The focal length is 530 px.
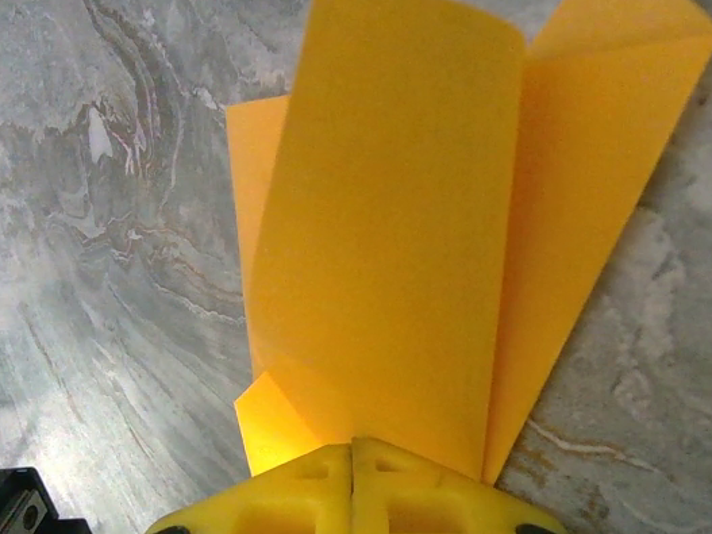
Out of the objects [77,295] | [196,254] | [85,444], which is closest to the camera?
[196,254]

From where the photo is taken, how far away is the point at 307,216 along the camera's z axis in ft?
0.301

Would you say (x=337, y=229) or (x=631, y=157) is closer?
(x=631, y=157)

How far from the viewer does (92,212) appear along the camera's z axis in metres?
0.191

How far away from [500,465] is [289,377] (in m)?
0.048

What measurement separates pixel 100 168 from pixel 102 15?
0.048 meters

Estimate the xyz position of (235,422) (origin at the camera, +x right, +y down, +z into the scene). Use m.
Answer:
(-0.031, 0.040, 0.134)

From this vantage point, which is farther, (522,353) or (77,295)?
(77,295)

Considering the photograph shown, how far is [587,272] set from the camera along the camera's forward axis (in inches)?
2.35

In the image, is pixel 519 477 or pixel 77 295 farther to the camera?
pixel 77 295

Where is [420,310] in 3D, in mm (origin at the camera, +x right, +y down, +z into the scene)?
(9, 6, 77)

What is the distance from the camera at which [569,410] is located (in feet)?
0.212

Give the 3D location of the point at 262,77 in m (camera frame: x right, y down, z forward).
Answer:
(-0.018, -0.036, 0.099)

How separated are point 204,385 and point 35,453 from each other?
1.225 feet

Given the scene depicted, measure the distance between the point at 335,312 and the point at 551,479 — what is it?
42mm

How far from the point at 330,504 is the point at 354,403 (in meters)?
0.025

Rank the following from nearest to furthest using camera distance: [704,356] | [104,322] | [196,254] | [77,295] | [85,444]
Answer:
[704,356] < [196,254] < [104,322] < [77,295] < [85,444]

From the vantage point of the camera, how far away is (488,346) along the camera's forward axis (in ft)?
0.233

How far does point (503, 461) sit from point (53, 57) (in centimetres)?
20.7

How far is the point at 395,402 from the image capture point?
0.281ft

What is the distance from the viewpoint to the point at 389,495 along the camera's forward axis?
0.233ft

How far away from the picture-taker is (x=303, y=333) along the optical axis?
0.100 m

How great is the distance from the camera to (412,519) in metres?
0.072
